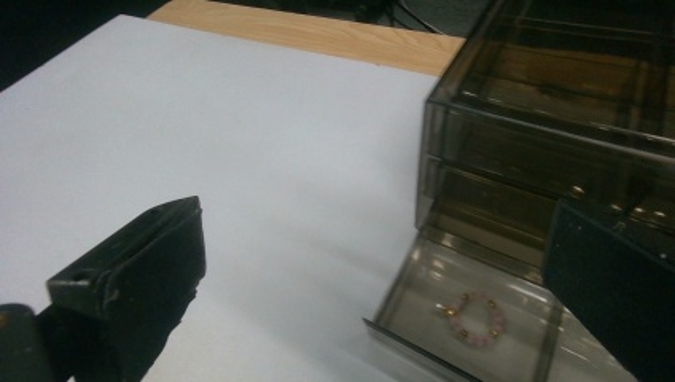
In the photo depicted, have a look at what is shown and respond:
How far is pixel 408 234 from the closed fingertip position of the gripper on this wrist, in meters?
0.114

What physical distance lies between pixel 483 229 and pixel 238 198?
169 millimetres

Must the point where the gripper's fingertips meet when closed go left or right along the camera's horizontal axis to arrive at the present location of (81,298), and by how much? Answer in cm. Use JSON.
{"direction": "left", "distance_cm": 4.8}

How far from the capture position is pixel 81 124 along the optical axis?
0.342 m

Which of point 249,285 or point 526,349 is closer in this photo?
point 526,349

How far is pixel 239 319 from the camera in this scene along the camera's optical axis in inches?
7.98

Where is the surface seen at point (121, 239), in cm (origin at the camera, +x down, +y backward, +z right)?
(0.9, -6.4, -4.0)

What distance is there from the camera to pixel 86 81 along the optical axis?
15.36 inches

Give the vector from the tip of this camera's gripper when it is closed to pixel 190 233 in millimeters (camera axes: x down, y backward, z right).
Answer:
(3, 37, -41)

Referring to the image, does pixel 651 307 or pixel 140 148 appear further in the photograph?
pixel 140 148

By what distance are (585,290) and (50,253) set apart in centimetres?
31.9

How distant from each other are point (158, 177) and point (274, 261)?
0.134 m

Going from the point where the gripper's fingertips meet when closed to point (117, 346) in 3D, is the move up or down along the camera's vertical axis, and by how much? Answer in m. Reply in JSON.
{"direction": "down", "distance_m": 0.019}

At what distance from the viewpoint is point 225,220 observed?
0.247m

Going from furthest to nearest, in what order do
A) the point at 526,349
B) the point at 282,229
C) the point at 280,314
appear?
the point at 282,229 → the point at 280,314 → the point at 526,349

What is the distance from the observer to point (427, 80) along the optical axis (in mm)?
304

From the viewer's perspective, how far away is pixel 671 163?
109 millimetres

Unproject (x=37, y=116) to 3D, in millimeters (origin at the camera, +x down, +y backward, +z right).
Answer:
(-78, -363, -316)

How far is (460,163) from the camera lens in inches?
6.25

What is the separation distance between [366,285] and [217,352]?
92 millimetres

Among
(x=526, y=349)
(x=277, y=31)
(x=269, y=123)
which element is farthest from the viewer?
(x=277, y=31)

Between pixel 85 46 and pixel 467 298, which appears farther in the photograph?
pixel 85 46

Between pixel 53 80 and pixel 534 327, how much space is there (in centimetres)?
52.9

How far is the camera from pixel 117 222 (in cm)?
26.0

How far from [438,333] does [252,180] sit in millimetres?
167

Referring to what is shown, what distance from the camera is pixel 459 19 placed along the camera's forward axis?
63.29 inches

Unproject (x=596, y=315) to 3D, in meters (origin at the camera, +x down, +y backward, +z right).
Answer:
(0.026, -0.072, 0.054)
